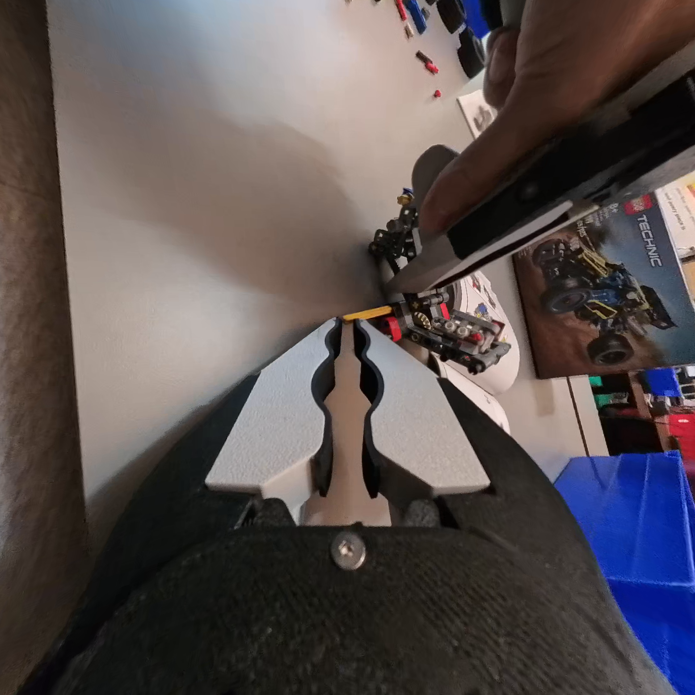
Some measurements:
**Question:** What is the distance between the point at column 576, row 256 and the point at column 95, row 263, measured point to point? Give it in centimeters. Answer in a sentence.
**Answer:** A string stretched from the point at column 576, row 256 to the point at column 95, row 263 would measure 44.6 cm.

**Question:** In three-dimensional space, how far apart are the point at column 228, row 417 and the point at column 173, row 414? Give it in centimeters. Reply in plain English.
**Answer:** Straight-line distance, the point at column 228, row 417 to the point at column 173, row 414: 3.6 cm.

**Question:** What is the depth value of the point at column 648, row 343? Give it in centimeters. Answer in a sentence.
**Answer:** From where the picture was taken, the point at column 648, row 343 is about 30.0 cm away.

**Question:** If you measured from the camera, would the point at column 102, row 297 or the point at column 576, row 256 be closer? Answer in a sentence.
**Answer:** Between the point at column 576, row 256 and the point at column 102, row 297, the nearer to the camera turns out to be the point at column 102, row 297.

**Question:** How far is it from the point at column 102, row 297 over to the point at column 210, row 34? Give it in centimeters. Answer in a sentence.
**Answer:** The point at column 102, row 297 and the point at column 210, row 34 sit about 14.7 cm from each other.

**Question:** By how much does the camera's distance to the point at column 210, row 34 exceed its distance to the point at column 173, row 414? Give it in centimeters. Answer in a sentence.
**Answer:** The point at column 210, row 34 is farther from the camera than the point at column 173, row 414 by 4.2 cm.

**Question:** Report the depth value at the point at column 95, row 263. Give it in centimeters. Answer in a sentence.
**Answer:** The estimated depth of the point at column 95, row 263 from the camera is 9.6 cm.

**Question:** Tell me the distance from the camera to the point at column 228, row 417. Give it in centimeters. Answer in a sentence.
**Answer:** The camera depth at the point at column 228, row 417 is 8.0 cm.

